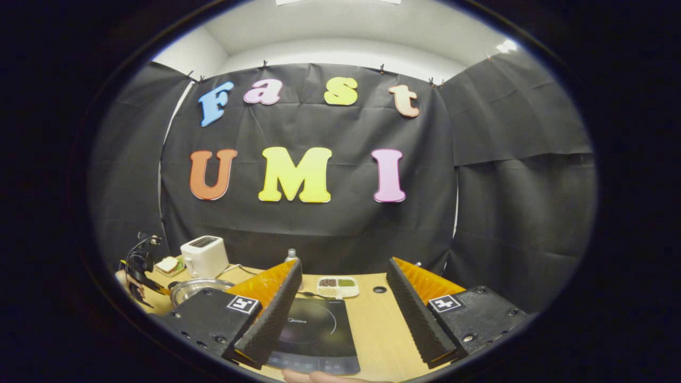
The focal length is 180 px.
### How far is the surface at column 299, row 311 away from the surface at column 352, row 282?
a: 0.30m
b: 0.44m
a

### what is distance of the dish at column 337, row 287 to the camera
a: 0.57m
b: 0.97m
a

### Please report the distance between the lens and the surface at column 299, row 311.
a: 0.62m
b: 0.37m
b

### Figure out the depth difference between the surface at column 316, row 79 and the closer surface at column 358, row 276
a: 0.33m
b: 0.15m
b

